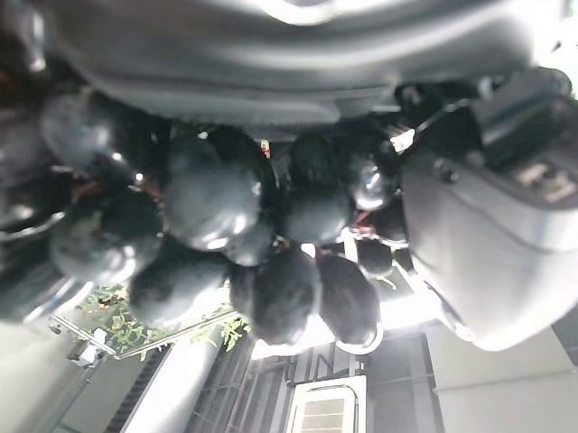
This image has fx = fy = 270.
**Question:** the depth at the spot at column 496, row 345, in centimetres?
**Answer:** 8.1

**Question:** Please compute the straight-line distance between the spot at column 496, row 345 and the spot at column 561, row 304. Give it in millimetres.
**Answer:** 23

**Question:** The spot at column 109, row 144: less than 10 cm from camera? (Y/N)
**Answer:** Y

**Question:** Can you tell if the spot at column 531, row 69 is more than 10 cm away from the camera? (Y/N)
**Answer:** N

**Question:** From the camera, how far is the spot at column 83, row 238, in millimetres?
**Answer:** 68

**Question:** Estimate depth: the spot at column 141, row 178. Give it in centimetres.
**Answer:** 7.3

